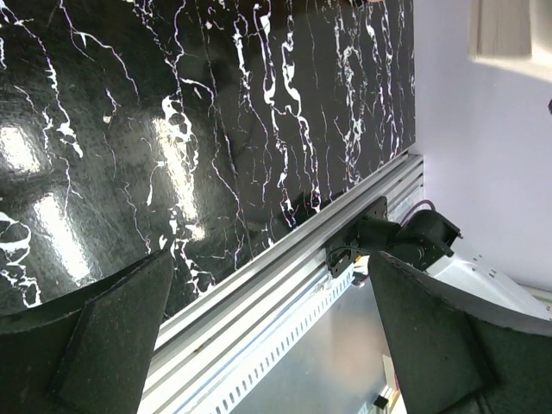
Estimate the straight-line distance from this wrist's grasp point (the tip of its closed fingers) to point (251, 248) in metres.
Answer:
0.262

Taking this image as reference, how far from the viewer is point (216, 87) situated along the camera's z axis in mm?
336

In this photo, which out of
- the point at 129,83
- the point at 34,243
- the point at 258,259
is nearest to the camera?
the point at 34,243

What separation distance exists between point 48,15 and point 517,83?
70.8 cm

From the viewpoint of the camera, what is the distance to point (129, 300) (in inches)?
3.98

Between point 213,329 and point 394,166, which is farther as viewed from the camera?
point 394,166

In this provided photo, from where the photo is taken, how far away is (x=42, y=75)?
9.01 inches

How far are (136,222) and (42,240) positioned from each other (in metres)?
0.071

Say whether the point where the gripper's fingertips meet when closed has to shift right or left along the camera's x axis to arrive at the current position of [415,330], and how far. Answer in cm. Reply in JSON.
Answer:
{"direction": "right", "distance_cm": 4.4}

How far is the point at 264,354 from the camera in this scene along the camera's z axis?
1.482 feet

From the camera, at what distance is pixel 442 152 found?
29.19 inches

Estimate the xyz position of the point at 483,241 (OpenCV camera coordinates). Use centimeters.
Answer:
(47.3, 7.1, 76.5)

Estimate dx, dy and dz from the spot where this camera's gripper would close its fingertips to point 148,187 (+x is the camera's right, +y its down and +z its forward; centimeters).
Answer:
(-11.3, -3.9, 15.0)

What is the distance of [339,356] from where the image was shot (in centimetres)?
61.9

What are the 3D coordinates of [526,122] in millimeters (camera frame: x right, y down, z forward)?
(464, -164, 619)

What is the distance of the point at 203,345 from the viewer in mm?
374

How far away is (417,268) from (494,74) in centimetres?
41.1

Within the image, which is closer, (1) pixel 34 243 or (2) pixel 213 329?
(1) pixel 34 243

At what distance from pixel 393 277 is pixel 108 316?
3.63 inches

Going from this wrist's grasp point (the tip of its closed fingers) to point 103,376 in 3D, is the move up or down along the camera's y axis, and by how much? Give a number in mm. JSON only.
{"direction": "down", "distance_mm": 24}

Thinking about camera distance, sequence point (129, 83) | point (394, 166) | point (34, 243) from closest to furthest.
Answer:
point (34, 243) < point (129, 83) < point (394, 166)

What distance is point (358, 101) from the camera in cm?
53.9

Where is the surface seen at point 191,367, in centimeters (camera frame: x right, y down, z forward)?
(-9.3, 17.2, 36.5)

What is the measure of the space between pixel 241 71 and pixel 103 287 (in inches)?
12.26

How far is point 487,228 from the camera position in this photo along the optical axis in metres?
0.747

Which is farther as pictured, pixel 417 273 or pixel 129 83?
pixel 129 83

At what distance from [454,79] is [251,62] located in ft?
1.623
